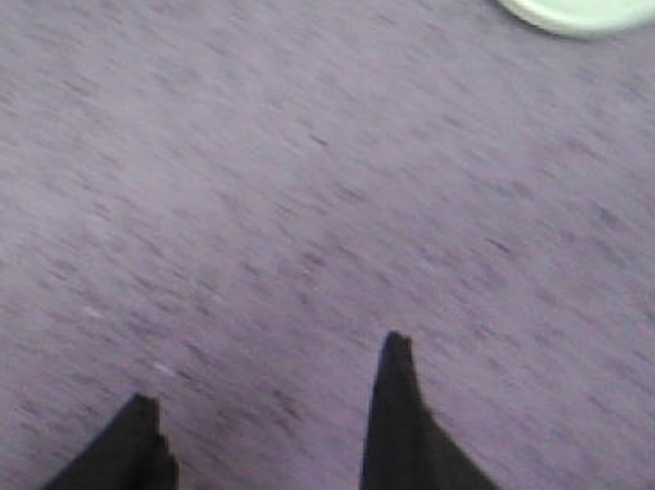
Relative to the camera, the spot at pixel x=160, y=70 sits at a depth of 27 cm.
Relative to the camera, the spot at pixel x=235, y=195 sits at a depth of 26 cm.
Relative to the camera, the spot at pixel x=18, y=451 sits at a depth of 23 cm.
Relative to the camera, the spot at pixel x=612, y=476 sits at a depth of 24 cm.
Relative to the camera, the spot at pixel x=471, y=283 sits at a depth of 26 cm.
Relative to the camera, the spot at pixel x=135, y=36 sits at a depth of 27 cm.
